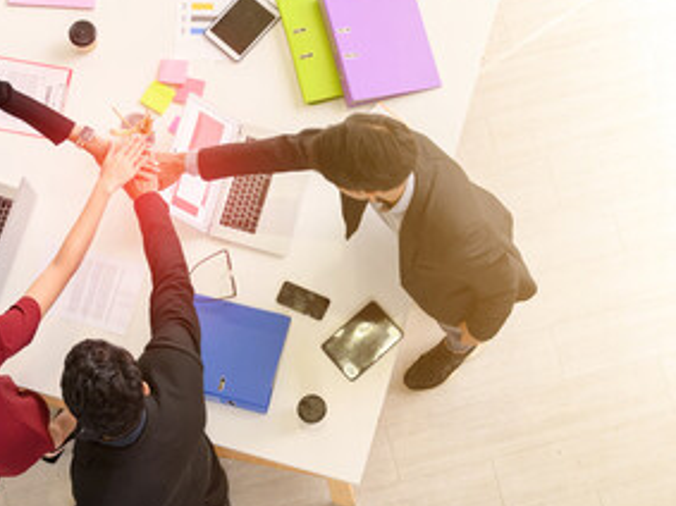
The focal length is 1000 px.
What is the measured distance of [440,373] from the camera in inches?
133

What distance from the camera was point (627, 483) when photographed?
11.2 feet

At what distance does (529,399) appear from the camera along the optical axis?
3.50 metres

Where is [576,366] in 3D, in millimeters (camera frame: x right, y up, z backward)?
(852, -405, -3521)

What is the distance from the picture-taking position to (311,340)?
2690 millimetres

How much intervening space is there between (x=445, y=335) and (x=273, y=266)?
81 centimetres

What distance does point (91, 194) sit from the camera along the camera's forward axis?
2.69 meters

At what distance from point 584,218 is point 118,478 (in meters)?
2.10

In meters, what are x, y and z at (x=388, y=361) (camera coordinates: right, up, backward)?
(0.14, -0.29, -2.67)

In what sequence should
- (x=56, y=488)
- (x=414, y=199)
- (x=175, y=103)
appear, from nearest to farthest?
(x=414, y=199) < (x=175, y=103) < (x=56, y=488)

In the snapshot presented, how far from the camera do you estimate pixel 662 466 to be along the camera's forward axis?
134 inches

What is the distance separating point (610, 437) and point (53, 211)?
1992mm

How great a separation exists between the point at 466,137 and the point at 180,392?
1.85m

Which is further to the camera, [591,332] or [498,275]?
[591,332]

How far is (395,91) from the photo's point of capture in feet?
9.34

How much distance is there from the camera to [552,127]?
3768 millimetres

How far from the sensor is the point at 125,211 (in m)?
2.79

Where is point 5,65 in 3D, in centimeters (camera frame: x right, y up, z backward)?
(-94, 53, -293)

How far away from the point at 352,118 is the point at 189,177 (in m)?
0.63

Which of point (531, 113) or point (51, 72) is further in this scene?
point (531, 113)

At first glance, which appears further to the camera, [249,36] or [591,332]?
[591,332]

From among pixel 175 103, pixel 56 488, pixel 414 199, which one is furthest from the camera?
pixel 56 488

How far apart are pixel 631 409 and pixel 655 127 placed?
43.0 inches
